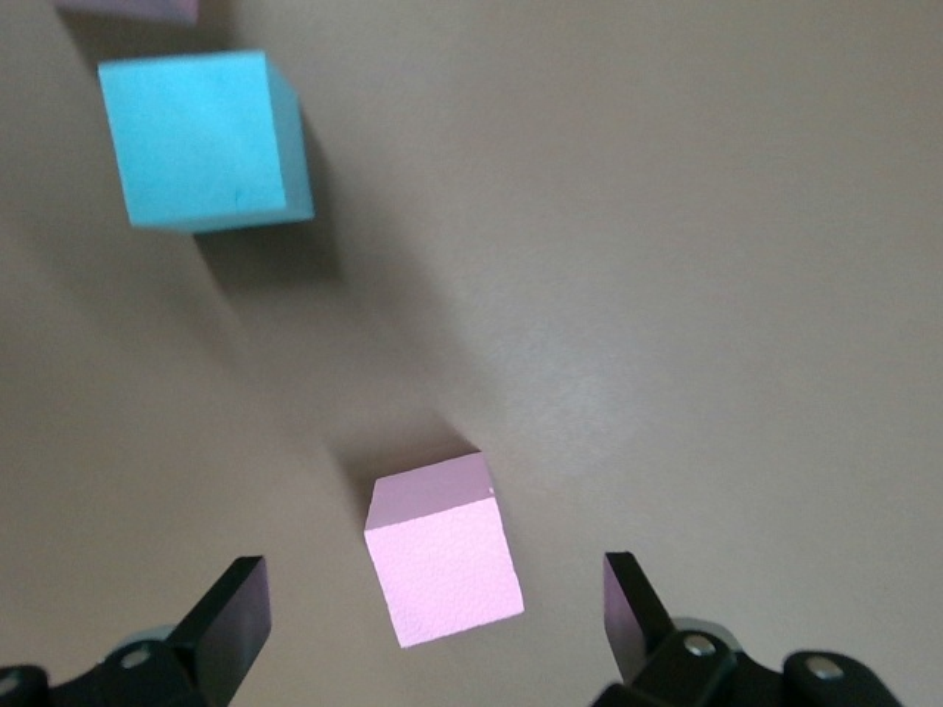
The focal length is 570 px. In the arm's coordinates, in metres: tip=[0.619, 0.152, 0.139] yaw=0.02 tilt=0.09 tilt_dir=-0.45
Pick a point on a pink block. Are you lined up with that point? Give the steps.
Pink block: pixel (436, 545)
Going straight down, the gripper lands at: (429, 425)
Offset right in the picture ~ 0.001 m
Offset up in the picture ~ -0.037 m
Picture right, in the arm's axes = (cos(yaw), sin(yaw)) = (cos(0.02), sin(0.02)) = (1.000, 0.020)
Picture up, in the arm's axes = (-sin(yaw), cos(yaw)) = (-0.020, 1.000)
Move = offset right * picture right + offset up * picture up = 0.001 * (1.000, 0.020) + (-0.037) * (-0.020, 1.000) = (0.002, -0.037) m
Target = tip + move = (0.619, 0.152) + (0.002, -0.037) = (0.621, 0.115) m
Distance to move = sqrt(0.002**2 + (-0.037)**2) = 0.037 m
Lined up (within 0.02 m)? 0.037 >= 0.02, so no
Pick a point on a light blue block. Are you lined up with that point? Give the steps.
Light blue block: pixel (208, 139)
Going straight down, the gripper lands at: (429, 425)
Offset right in the picture ~ -0.083 m
Offset up in the picture ~ 0.134 m
Picture right, in the arm's axes = (cos(yaw), sin(yaw)) = (cos(0.02), sin(0.02)) = (1.000, 0.020)
Picture up, in the arm's axes = (-sin(yaw), cos(yaw)) = (-0.020, 1.000)
Move = offset right * picture right + offset up * picture up = -0.083 * (1.000, 0.020) + 0.134 * (-0.020, 1.000) = (-0.086, 0.132) m
Target = tip + move = (0.619, 0.152) + (-0.086, 0.132) = (0.533, 0.284) m
Distance to move = sqrt((-0.086)**2 + 0.132**2) = 0.158 m
Lined up (within 0.02 m)? 0.158 >= 0.02, so no
